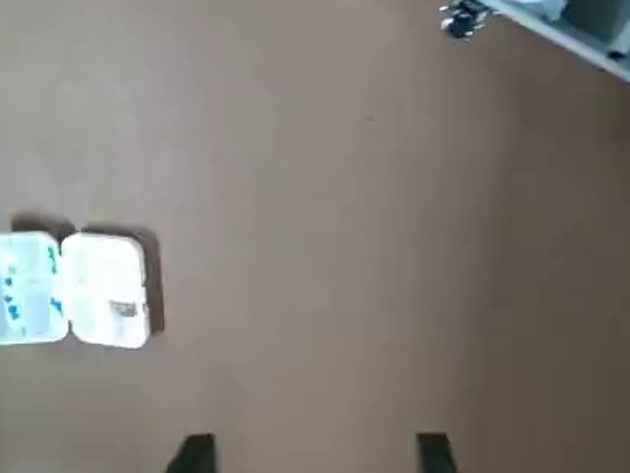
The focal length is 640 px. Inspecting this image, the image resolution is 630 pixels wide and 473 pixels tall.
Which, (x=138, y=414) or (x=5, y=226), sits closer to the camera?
(x=5, y=226)

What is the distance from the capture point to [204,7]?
0.512m

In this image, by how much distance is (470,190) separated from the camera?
52.1cm

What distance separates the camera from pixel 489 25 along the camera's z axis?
1.554 feet

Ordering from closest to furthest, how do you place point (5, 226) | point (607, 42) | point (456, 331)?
point (607, 42) → point (456, 331) → point (5, 226)

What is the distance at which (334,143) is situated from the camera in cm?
53.0

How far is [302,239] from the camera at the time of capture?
1.860 ft

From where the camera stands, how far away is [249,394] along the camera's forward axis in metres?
0.637

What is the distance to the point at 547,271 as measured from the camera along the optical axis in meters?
0.532

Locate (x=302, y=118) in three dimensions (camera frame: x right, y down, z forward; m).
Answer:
(-0.009, -0.097, 0.528)

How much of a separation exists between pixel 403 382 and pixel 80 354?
0.325 metres

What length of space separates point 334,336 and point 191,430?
19.4cm

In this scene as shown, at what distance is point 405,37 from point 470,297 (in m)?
0.227

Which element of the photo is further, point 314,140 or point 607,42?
point 314,140

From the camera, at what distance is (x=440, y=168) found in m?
0.520

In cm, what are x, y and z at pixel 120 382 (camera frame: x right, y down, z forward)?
(-19.6, 14.8, 66.4)

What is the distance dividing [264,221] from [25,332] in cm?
26.4

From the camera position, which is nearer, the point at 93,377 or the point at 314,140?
the point at 314,140

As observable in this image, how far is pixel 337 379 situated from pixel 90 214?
0.275 meters

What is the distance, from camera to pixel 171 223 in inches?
23.08

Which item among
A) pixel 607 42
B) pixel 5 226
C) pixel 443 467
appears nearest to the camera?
pixel 443 467

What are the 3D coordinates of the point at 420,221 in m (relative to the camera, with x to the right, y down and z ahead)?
(0.089, -0.013, 0.539)

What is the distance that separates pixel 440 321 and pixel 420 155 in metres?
0.152
